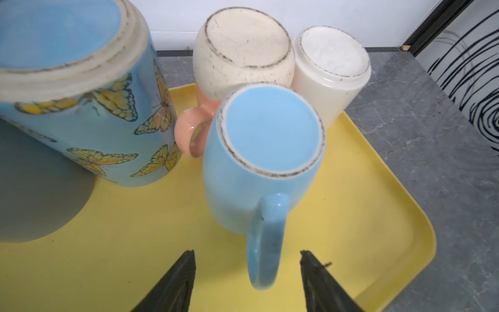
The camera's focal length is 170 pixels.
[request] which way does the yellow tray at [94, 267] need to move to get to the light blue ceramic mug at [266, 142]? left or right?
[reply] right
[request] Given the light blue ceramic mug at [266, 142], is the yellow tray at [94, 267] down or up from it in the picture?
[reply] down
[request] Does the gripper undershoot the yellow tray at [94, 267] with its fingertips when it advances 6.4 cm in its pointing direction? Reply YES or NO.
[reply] NO
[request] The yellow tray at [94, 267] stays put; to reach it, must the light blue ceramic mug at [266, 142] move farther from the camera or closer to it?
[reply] farther
